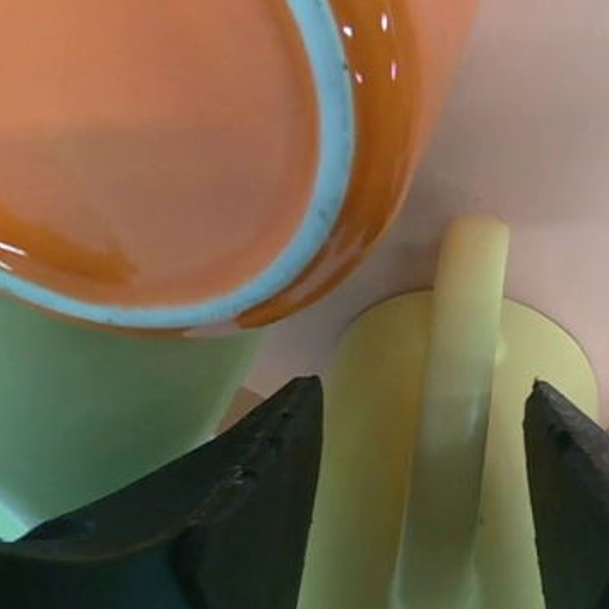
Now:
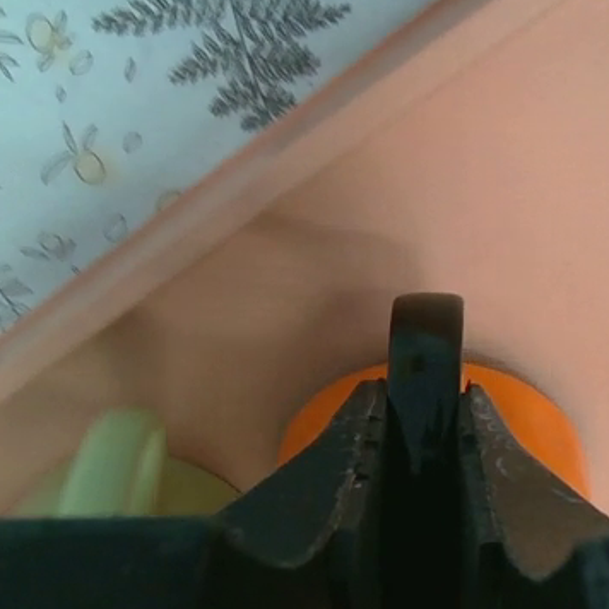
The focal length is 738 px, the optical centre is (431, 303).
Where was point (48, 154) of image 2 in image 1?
out of view
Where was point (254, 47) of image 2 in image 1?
out of view
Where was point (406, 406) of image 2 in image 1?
moved
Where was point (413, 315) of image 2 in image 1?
moved
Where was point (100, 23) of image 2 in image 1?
out of view
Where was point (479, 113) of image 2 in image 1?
out of view
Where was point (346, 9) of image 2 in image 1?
out of view
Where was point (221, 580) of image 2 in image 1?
on the gripper
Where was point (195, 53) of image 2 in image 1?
out of view
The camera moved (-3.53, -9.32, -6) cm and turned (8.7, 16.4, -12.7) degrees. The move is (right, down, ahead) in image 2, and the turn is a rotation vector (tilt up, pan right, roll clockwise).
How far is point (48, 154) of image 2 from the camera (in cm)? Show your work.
Same point in image 1: out of view, so can't triangulate
Estimated depth ~ 19.1 cm
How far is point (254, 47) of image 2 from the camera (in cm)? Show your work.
Same point in image 1: out of view, so can't triangulate
Estimated depth ~ 17.8 cm
